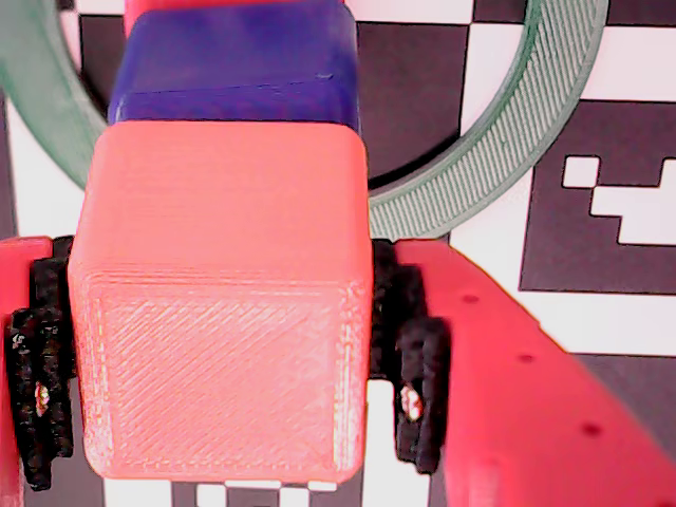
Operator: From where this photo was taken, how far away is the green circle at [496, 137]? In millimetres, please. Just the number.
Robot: 221
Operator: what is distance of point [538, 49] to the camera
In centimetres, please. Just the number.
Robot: 21.1
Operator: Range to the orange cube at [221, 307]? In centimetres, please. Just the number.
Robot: 10.1
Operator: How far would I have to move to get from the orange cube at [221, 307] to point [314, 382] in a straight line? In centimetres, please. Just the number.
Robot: 1.9
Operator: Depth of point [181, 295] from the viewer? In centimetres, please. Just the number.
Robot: 10.0
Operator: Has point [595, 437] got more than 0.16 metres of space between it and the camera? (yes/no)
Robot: No.
